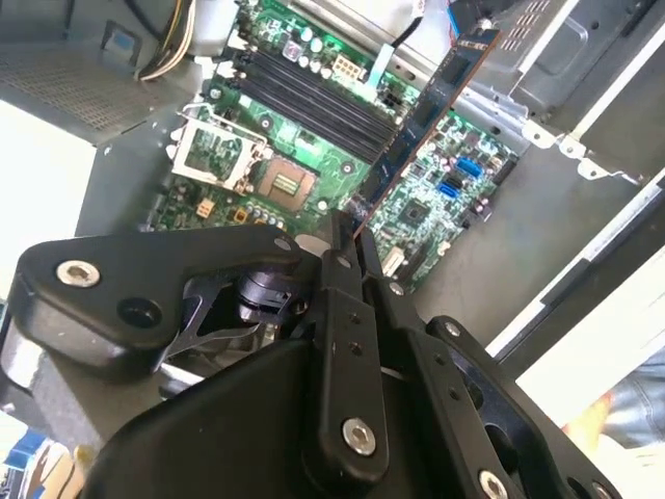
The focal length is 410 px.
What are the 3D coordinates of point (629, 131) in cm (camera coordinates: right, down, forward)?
(17.9, -7.0, 24.4)

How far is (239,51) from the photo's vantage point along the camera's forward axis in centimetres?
28.9

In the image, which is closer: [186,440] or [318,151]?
[186,440]

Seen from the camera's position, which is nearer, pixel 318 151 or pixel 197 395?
pixel 197 395

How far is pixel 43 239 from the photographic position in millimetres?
219

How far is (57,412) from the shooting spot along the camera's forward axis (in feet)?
0.214

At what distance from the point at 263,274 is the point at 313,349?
2.8 centimetres

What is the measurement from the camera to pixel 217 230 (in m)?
0.102

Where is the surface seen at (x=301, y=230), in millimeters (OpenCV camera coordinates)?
(-27, -17, 374)

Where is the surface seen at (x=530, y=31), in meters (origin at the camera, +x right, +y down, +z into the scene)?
(0.096, -0.105, 0.197)

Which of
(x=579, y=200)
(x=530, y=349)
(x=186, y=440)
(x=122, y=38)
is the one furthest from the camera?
(x=122, y=38)

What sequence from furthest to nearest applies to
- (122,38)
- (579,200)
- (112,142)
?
(122,38), (579,200), (112,142)

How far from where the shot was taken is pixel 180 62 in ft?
1.037

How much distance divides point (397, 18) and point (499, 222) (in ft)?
0.576

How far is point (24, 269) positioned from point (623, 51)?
14.72 inches

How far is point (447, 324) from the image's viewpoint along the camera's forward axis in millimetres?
115

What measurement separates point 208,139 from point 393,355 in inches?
11.34

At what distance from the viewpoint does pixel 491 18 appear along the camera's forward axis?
0.790ft

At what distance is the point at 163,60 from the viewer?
11.81 inches

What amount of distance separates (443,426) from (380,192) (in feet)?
0.299

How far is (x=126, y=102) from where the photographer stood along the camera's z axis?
0.838 ft

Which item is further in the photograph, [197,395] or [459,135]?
[459,135]

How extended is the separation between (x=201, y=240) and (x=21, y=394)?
4.4 cm
